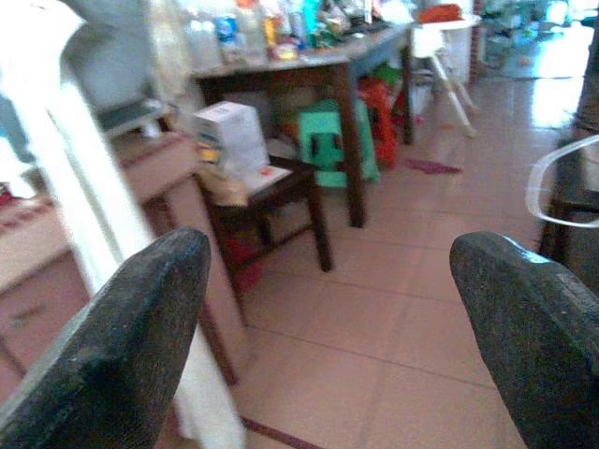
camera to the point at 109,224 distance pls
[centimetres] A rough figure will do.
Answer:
About 57 centimetres.
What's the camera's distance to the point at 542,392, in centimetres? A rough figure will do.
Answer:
About 7 centimetres.
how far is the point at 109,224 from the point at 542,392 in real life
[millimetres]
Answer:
About 601 millimetres.
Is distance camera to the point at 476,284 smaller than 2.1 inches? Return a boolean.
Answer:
False
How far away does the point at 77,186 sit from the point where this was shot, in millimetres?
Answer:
About 540 millimetres.
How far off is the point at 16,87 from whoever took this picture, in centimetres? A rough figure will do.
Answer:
About 49 centimetres.
